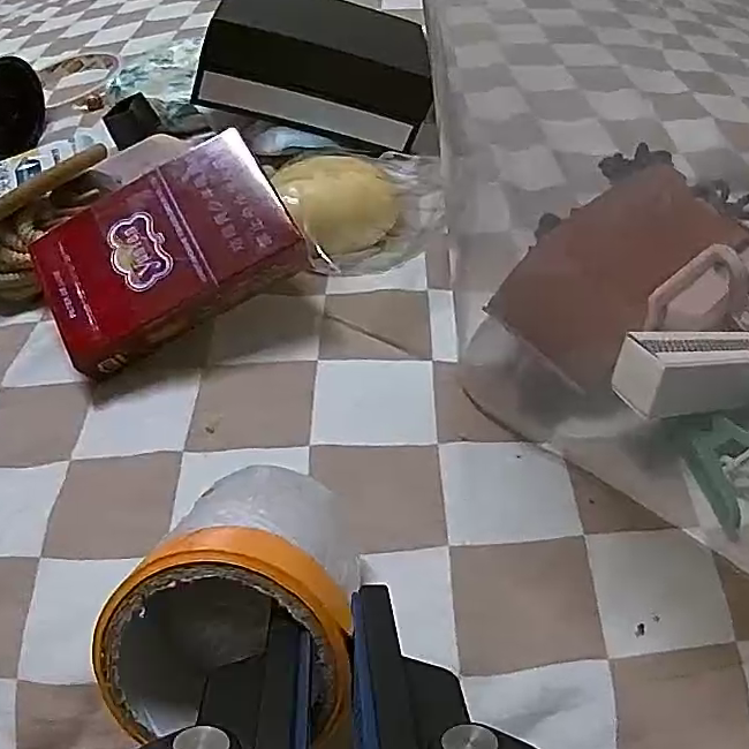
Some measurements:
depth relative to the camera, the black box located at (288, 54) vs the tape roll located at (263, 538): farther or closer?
farther
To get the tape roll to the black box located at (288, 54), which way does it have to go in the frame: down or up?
up
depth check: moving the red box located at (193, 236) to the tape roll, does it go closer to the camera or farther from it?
closer
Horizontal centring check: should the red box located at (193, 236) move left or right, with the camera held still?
right
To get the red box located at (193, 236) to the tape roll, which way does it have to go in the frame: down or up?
down
